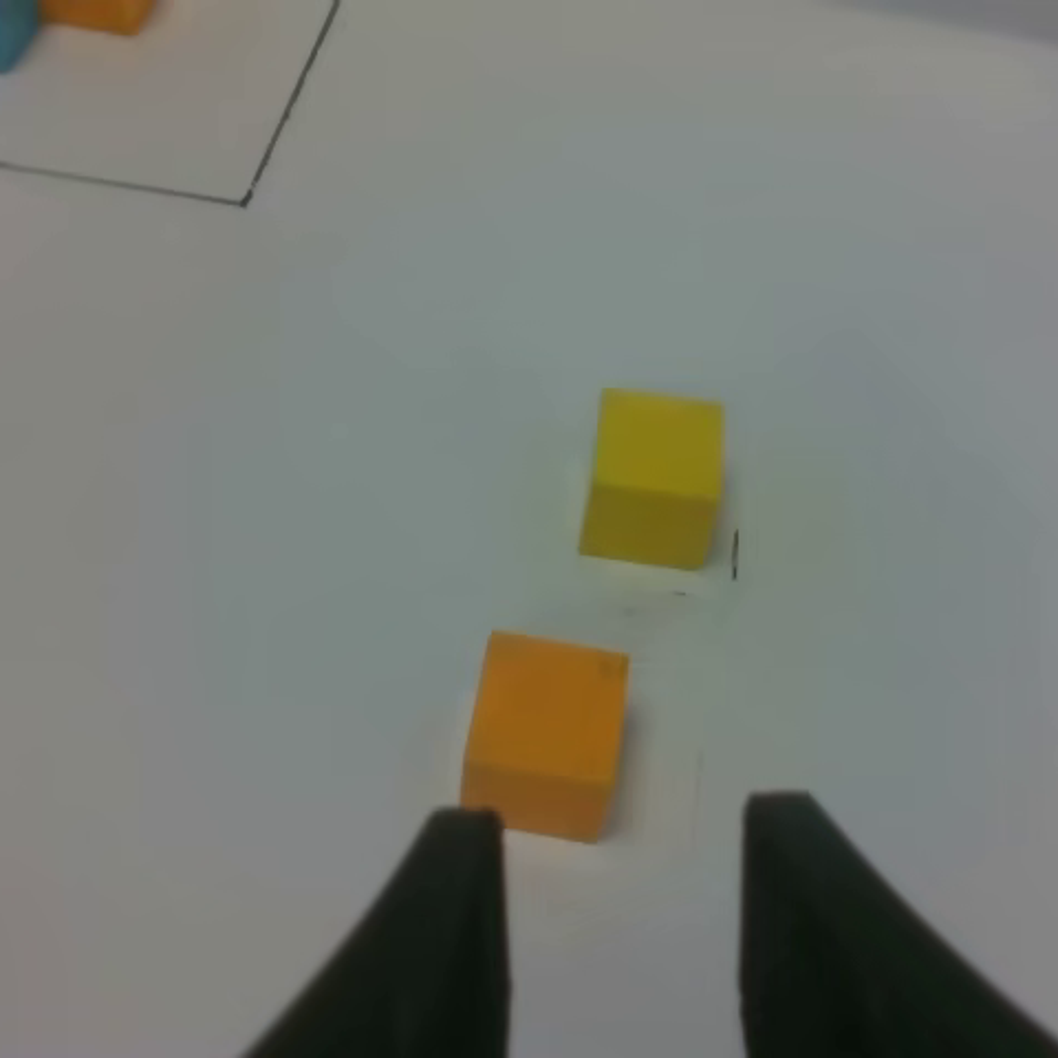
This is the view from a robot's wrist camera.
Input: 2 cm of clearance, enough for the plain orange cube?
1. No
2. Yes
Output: 1.
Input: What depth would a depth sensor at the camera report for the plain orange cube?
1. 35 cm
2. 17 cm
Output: 1.
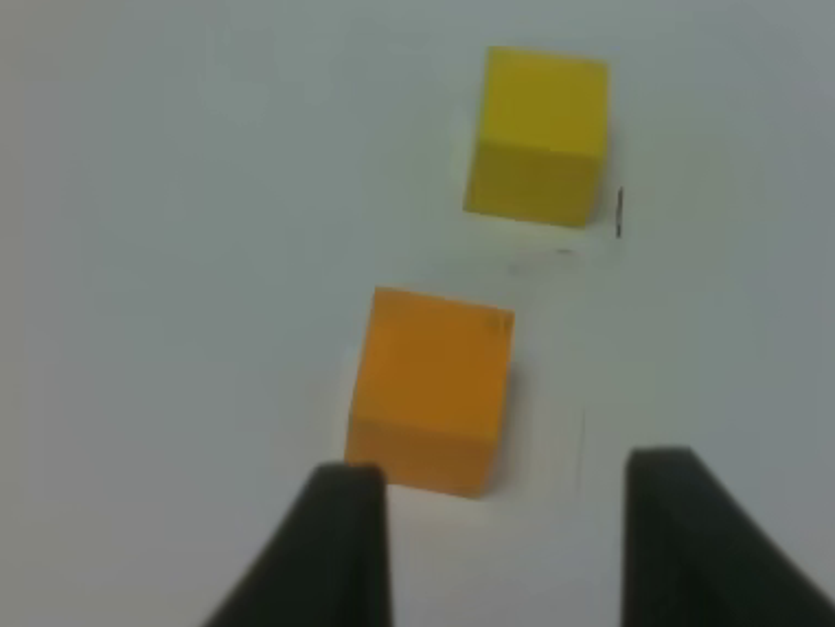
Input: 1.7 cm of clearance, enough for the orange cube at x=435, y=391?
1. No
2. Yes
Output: 1.
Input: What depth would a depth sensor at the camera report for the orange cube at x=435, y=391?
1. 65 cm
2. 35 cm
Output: 2.
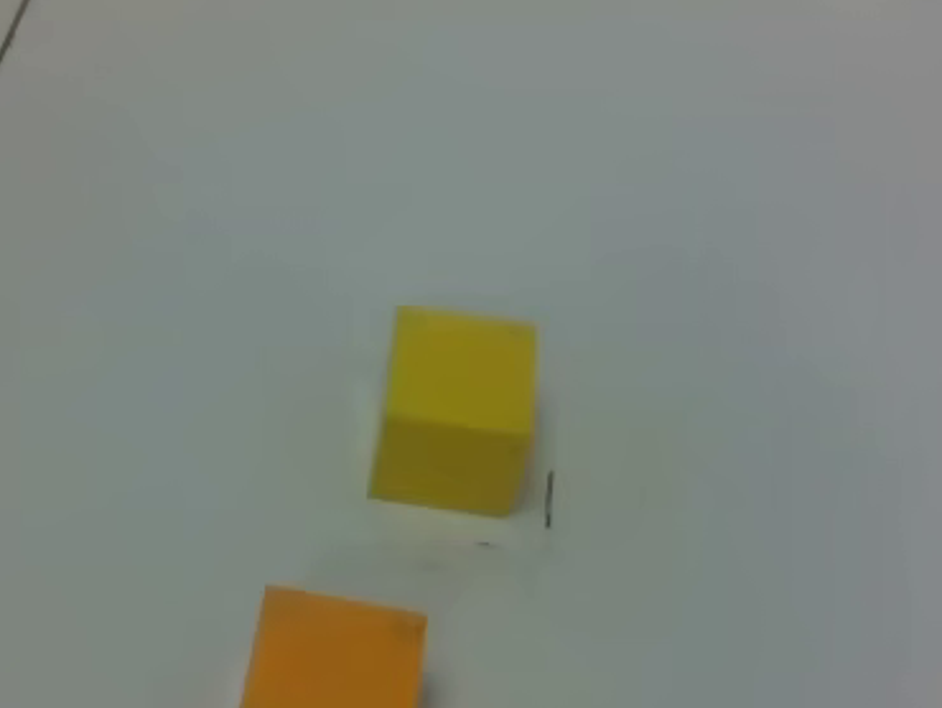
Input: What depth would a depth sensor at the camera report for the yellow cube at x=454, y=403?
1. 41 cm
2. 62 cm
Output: 1.
